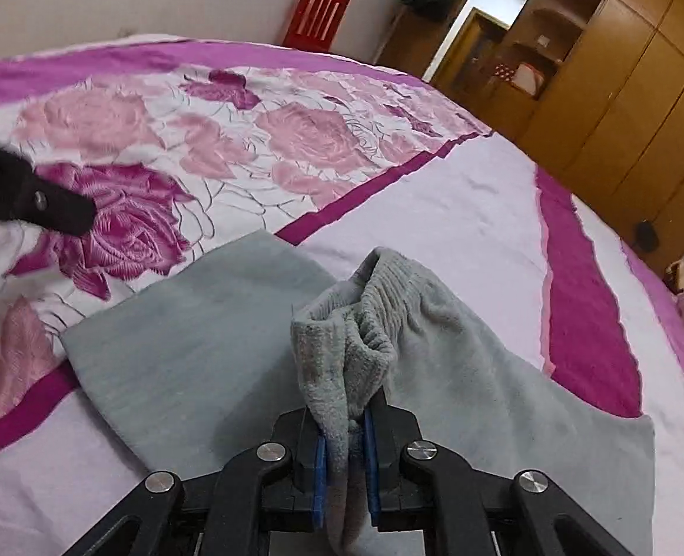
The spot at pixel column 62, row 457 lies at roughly 9.2 cm from the camera.
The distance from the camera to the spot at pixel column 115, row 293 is 15.1 cm.
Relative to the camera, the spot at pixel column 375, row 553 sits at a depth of 9.7 cm.
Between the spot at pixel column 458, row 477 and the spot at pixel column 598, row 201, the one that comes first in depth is the spot at pixel column 458, row 477.
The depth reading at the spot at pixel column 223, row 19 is 139.5 cm.
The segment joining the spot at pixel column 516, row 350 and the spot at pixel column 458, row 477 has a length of 22.7 cm.
